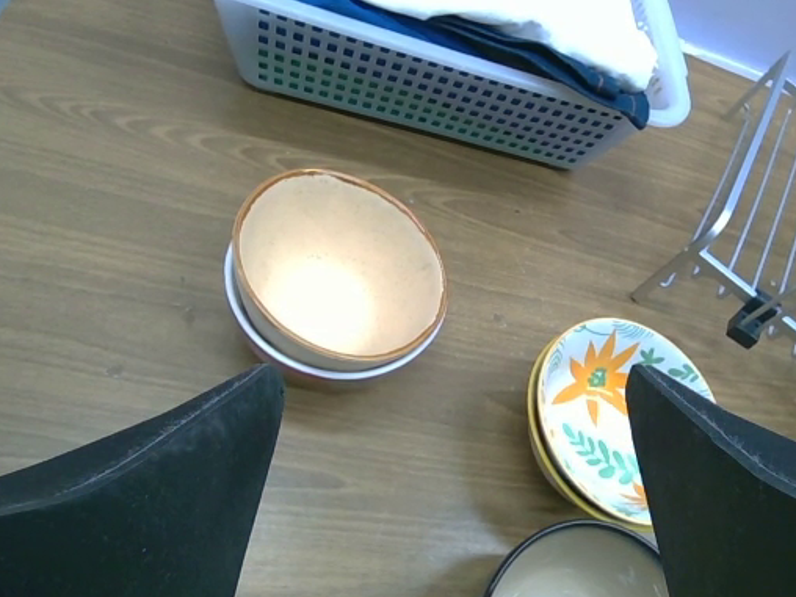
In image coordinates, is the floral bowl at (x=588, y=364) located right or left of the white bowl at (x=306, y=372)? right
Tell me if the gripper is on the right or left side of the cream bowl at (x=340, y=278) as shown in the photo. right
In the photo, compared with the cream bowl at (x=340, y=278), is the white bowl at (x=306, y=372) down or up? down
